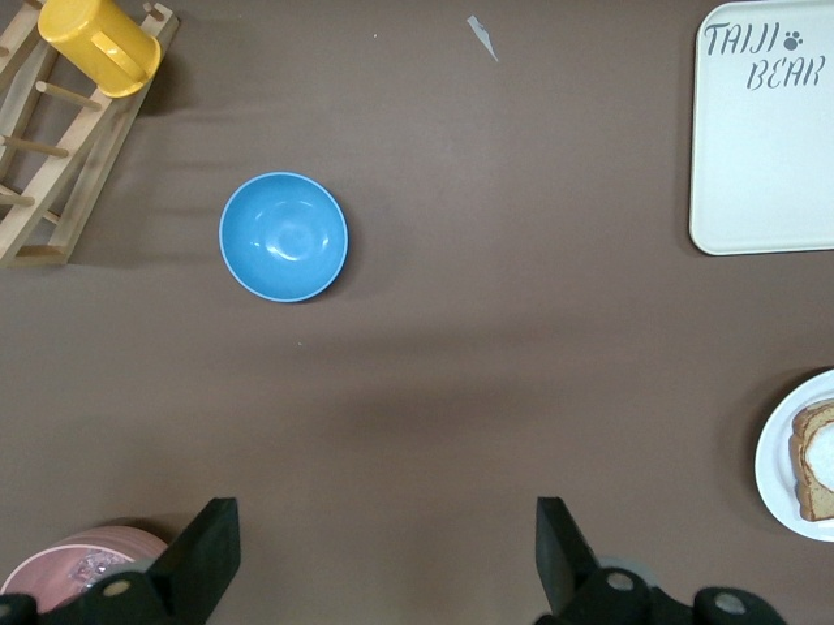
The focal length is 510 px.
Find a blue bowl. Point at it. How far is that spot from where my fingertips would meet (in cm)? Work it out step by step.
Where the fingertips would meet: pixel (389, 508), depth ≈ 16.4 cm
Blue bowl: pixel (282, 222), depth ≈ 56.1 cm
Forward = object depth - fingertip depth = 56.1 - 16.4 = 39.7 cm
Right of the fingertips ≈ -14.5 cm
Down from the fingertips ≈ -16.9 cm
Straight-line distance = √(forward² + right² + down²) = √(39.7² + (-14.5)² + (-16.9)²) = 45.5 cm
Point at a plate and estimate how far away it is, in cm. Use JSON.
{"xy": [774, 472], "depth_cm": 61.2}
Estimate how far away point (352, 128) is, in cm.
55.4
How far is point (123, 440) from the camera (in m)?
0.618
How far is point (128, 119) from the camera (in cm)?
54.2
